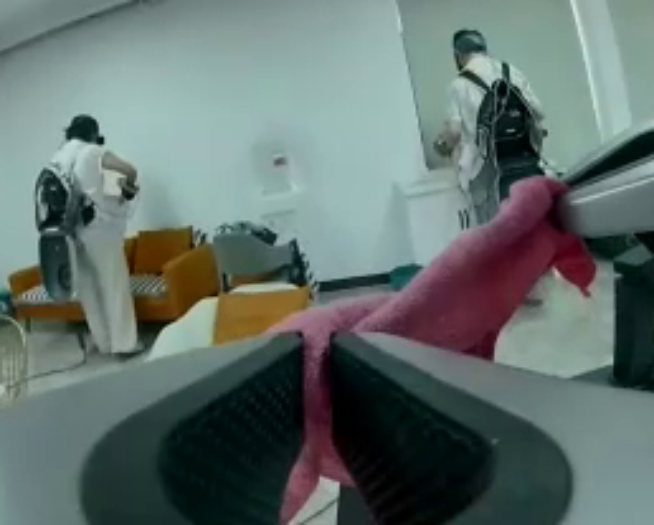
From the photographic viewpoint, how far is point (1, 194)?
10.978ft

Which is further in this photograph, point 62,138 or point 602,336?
point 62,138

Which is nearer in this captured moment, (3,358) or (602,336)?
(602,336)

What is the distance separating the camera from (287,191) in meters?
2.899

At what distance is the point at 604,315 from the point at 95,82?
4.307 m

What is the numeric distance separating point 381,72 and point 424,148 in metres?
0.711

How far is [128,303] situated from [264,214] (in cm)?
115.2

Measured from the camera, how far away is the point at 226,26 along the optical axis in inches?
105.84

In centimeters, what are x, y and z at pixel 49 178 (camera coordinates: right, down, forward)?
(-176.8, -43.1, 209.0)

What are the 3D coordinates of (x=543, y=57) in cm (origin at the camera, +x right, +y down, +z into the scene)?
(189.2, -163.8, 267.6)

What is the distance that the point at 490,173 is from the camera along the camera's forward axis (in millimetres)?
2142

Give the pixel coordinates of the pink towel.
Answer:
[444,282]

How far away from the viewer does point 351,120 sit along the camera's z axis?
2.857 meters

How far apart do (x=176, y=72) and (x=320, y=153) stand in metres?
1.451

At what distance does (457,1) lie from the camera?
2.578 meters

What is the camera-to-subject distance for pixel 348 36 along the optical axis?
2.651m

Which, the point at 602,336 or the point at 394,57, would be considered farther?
the point at 394,57

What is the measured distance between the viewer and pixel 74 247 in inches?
89.30
